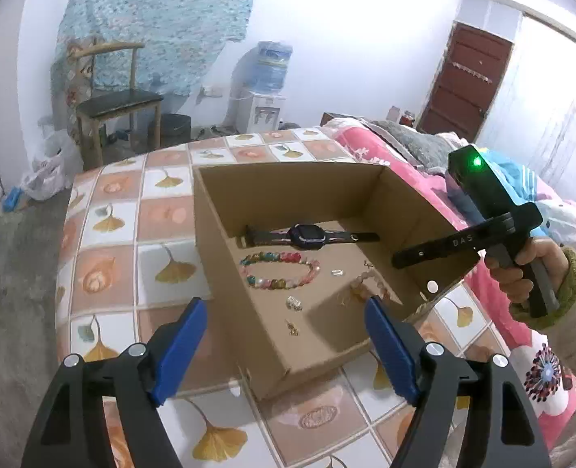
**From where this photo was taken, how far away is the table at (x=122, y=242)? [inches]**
11.0 inches

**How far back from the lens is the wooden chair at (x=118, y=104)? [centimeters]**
82.5 centimeters

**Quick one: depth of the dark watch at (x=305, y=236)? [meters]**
0.350 meters

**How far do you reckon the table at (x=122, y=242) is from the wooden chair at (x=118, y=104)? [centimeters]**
97.8 centimeters

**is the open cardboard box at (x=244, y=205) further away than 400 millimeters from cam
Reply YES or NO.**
NO

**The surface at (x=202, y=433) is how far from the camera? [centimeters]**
15.5 centimeters

